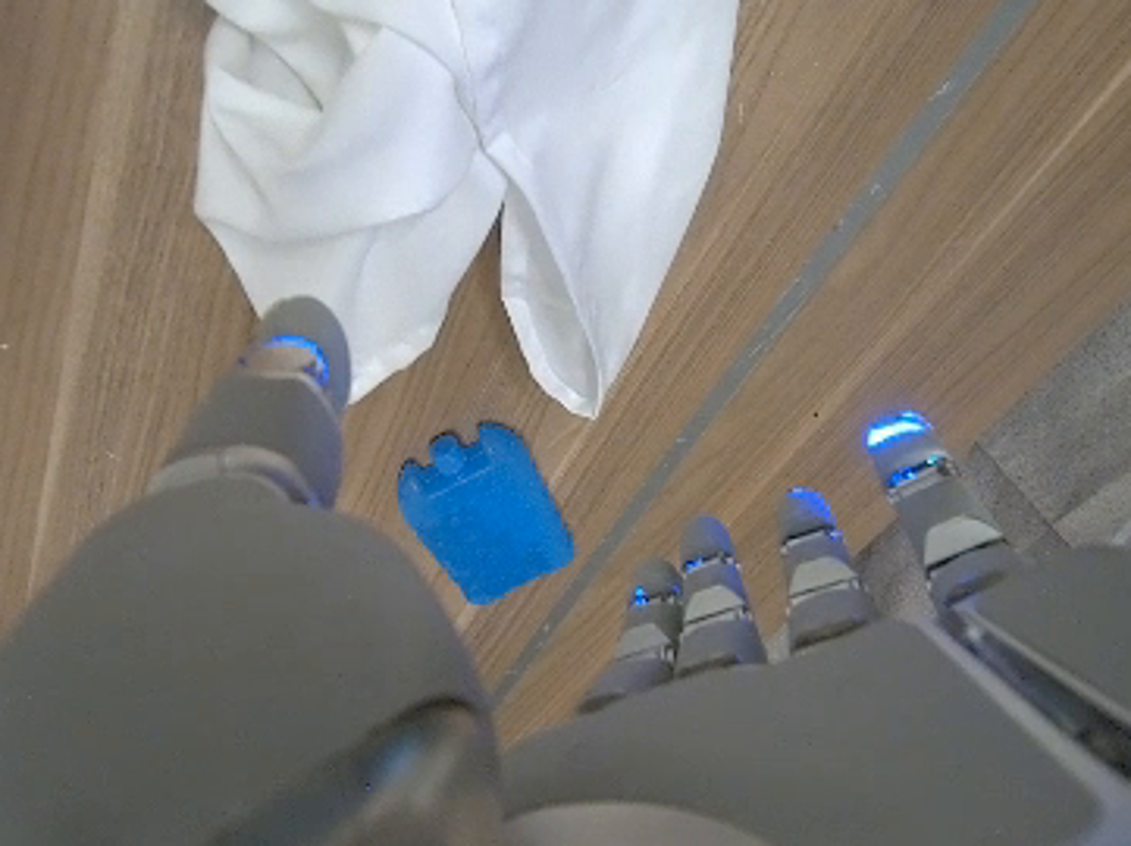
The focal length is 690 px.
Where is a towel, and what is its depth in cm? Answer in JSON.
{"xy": [458, 89], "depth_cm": 22.5}
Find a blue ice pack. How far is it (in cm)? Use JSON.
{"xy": [484, 512], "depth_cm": 44.3}
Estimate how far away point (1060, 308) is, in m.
0.49
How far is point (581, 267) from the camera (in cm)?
31.4
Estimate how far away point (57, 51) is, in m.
0.26
